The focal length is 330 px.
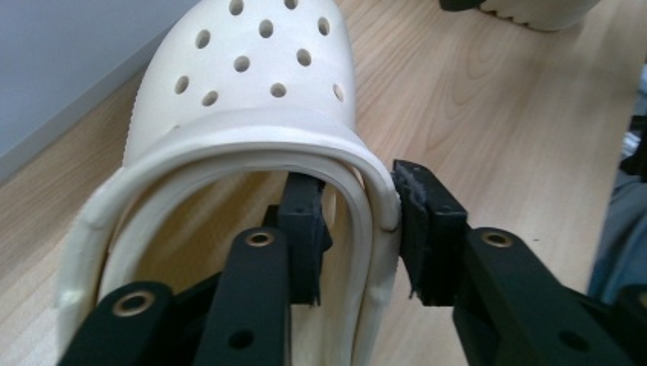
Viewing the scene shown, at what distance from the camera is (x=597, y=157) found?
24.0 cm

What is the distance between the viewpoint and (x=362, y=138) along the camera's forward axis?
207 millimetres

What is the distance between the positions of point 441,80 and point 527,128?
7.1 centimetres

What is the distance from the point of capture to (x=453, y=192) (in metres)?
0.206

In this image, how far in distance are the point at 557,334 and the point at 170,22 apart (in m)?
0.229

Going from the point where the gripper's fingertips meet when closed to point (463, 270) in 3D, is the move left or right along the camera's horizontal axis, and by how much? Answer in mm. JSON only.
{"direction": "right", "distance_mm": 22}

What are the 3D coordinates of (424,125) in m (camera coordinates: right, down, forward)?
(0.067, -0.038, 0.220)

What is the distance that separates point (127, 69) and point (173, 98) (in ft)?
0.345

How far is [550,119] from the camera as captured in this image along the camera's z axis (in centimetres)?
24.5

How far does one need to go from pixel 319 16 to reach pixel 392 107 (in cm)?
9.3

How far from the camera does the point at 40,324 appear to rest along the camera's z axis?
142mm

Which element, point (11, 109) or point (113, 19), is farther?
point (113, 19)

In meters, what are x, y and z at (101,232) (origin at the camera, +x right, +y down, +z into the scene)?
(-0.053, 0.012, 0.079)

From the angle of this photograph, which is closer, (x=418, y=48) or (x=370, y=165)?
(x=370, y=165)

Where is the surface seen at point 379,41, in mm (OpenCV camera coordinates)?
(40, -102, 238)

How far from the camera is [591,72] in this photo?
27.3 cm

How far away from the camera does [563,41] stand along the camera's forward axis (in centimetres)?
28.0

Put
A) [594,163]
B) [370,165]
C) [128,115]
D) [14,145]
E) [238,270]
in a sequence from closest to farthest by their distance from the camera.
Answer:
[238,270], [370,165], [14,145], [128,115], [594,163]

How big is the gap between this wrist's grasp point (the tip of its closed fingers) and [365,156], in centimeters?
3.5

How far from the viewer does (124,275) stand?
0.084 meters

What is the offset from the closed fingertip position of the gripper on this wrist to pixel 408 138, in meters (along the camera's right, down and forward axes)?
(0.045, -0.037, 0.100)

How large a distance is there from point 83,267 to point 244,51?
0.083 meters

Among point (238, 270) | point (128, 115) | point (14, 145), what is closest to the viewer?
point (238, 270)

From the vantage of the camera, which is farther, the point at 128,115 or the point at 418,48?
the point at 418,48

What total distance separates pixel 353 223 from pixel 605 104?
11.28 inches

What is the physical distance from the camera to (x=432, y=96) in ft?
0.755

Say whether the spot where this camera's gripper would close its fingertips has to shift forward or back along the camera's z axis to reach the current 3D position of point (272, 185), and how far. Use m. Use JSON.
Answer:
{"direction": "forward", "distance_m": 0.068}
